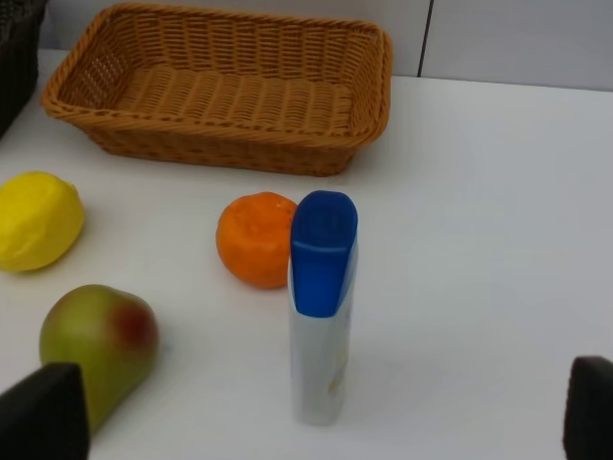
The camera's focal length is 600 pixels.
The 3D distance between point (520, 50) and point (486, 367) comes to 36.1 centimetres.
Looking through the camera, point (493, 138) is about 59.8 centimetres away.
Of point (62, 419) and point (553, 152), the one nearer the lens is point (62, 419).
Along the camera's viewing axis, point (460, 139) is 59.7 centimetres out.
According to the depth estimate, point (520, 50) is 62.9 centimetres from the camera.
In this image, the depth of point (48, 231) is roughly 45.8 centimetres.
